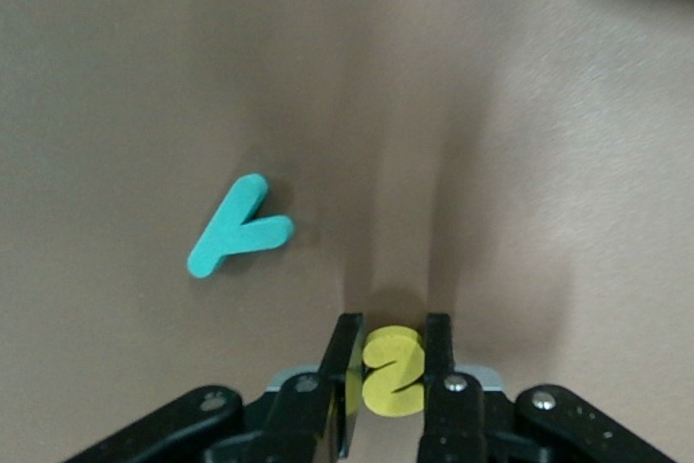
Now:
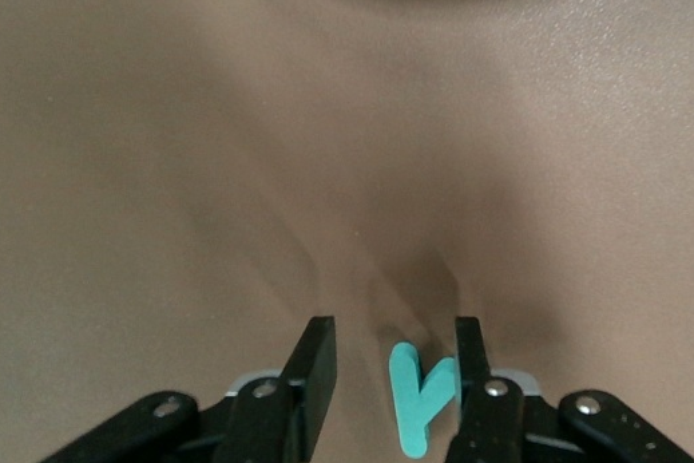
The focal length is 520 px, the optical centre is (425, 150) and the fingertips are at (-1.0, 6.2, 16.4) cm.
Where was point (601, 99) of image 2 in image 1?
[577, 114]
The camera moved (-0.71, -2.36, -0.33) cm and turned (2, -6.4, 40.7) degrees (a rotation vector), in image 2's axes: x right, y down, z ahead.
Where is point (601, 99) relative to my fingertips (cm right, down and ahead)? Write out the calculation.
In image 1: (577, 114)
Lens distortion: small
With the camera's turn undone = (577, 114) rotated by (-2, 6.4, -40.7) degrees = (580, 17)
Disparity in y = 17 - 99 = -82 px
Pixels from centre = 17 - 150 = -133 px
Depth = (focal length * move down - pixels from centre * move ahead) / disparity = (520 * (-2.36) - (-133) * (-0.33)) / (-82) = (-1227.2 - 43.89) / (-82) = -1271.09 / (-82) = 15.5 cm
Right of the camera = (x - centre x) * depth / focal length = (601 - 425) * 15.5 / 520 = 5.2 cm
Down from the camera = (y - centre y) * depth / focal length = (99 - 150) * 15.5 / 520 = -1.5 cm
Offset = (right, down, depth) - fingertips = (5.2, -1.5, 15.5) - (-1.0, 6.2, 16.4) = (6.2, -7.7, -0.9) cm
Between the fingers? no
